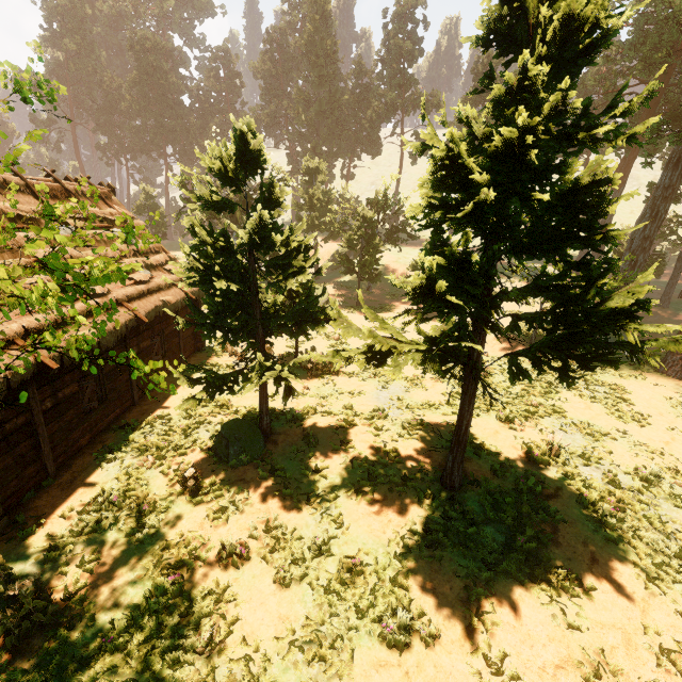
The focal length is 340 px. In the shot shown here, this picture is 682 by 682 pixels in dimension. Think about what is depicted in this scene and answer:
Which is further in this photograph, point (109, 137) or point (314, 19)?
point (109, 137)

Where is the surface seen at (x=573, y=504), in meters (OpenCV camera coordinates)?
(6.13, 4.31, 8.98)

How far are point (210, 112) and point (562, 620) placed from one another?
234ft

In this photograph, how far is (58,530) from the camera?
793 centimetres

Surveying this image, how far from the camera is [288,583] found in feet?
23.0

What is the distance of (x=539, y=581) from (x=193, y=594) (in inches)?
282

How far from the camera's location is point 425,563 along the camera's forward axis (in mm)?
7543

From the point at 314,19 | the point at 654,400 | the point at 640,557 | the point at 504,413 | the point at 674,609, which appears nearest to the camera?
the point at 674,609

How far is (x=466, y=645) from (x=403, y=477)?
3.81 meters

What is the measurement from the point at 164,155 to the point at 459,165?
6764 centimetres

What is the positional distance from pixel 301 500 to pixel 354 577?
247 centimetres

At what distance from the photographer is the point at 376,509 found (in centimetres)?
880

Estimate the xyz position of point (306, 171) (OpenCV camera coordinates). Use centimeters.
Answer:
(-401, -1966, 3944)

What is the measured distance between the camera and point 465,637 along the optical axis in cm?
629

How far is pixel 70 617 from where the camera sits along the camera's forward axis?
630cm

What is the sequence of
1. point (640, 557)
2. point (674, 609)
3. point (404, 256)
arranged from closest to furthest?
point (674, 609)
point (640, 557)
point (404, 256)

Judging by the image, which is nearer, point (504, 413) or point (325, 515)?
point (325, 515)

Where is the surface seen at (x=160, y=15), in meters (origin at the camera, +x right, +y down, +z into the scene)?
(-30.97, -55.82, 58.47)

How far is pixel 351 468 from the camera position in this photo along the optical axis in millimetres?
9922

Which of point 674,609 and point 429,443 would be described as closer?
point 674,609

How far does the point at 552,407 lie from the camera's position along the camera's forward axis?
13.6 m

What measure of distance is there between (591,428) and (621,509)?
13.8ft

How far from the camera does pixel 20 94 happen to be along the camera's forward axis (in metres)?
4.38
